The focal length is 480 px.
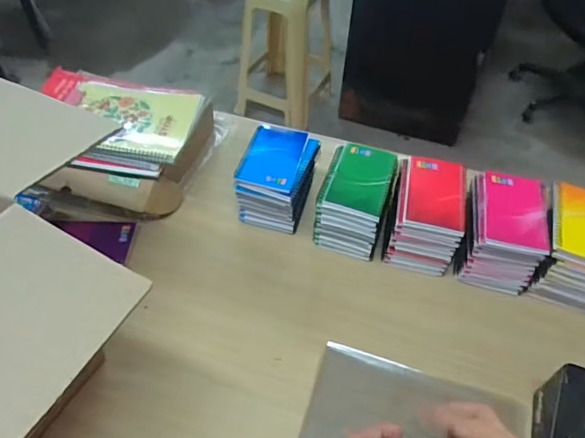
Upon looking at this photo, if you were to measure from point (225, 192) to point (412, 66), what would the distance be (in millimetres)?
1822

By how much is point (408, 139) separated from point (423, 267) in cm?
204.6

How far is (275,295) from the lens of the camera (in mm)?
710

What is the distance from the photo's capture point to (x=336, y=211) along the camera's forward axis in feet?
2.226

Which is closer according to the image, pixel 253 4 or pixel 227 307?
pixel 227 307

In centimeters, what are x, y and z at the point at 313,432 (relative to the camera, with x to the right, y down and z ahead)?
(2.5, 25.6, 56.8)

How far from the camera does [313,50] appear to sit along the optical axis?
260.2 cm

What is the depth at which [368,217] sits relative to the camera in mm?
669

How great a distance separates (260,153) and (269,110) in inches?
77.47

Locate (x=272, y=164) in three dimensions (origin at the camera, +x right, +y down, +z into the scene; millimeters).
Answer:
(-30, -82, 719)

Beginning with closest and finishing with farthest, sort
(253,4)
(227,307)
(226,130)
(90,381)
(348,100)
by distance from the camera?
(90,381) → (227,307) → (226,130) → (253,4) → (348,100)

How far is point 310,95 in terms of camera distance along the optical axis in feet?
8.938

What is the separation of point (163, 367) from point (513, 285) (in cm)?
51.6

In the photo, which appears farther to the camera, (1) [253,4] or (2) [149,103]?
(1) [253,4]

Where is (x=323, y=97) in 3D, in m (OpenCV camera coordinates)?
(0.181, -0.707, 2.774)

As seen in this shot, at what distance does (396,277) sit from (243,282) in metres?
0.230

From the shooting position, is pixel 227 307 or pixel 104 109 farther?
pixel 104 109

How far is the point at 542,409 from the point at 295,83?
6.848 feet

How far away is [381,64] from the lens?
2407 millimetres

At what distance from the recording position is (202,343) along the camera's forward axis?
2.139 ft

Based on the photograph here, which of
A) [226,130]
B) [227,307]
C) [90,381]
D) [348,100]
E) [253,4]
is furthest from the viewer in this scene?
[348,100]

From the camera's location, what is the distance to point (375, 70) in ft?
7.982

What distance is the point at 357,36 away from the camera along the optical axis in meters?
2.356
